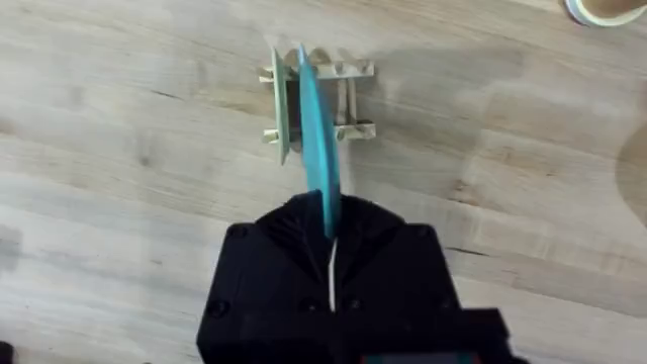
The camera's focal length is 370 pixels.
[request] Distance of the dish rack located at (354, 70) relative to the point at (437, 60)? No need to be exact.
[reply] approximately 9 cm
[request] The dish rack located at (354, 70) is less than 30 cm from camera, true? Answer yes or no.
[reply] no
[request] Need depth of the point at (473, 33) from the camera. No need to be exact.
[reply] approximately 40 cm
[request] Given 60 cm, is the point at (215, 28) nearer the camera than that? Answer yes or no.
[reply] yes
